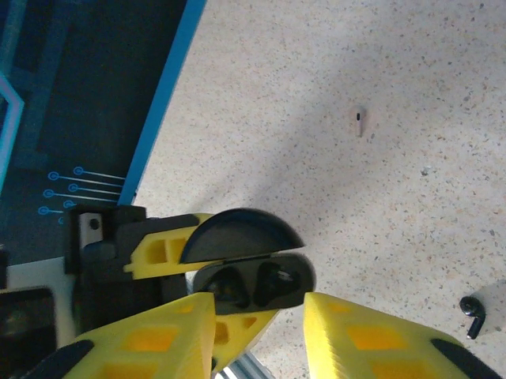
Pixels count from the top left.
Q: Is the earbud inside 40 cm of the manipulator's finger tips?
A: Yes.
